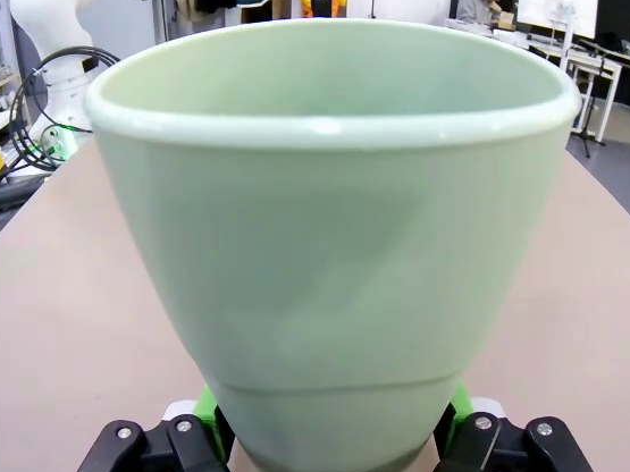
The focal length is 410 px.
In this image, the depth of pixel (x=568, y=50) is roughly 221.0 centimetres.
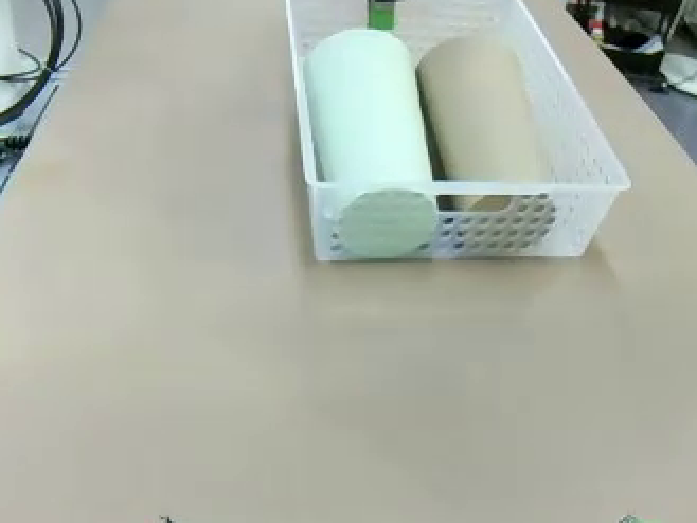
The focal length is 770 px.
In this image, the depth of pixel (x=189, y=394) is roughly 41.0 centimetres.
